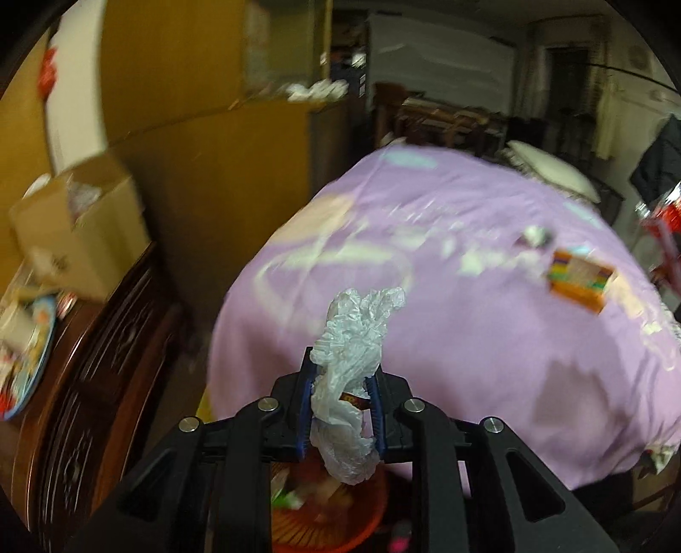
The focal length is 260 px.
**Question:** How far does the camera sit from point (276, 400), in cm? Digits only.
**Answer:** 7.6

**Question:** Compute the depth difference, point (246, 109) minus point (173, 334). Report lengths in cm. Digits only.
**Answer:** -25.8

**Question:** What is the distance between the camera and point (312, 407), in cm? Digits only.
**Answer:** 8.5

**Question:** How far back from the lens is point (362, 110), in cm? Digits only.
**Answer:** 259.9

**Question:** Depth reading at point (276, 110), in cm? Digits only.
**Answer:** 36.4

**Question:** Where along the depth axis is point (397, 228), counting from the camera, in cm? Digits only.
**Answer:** 33.8

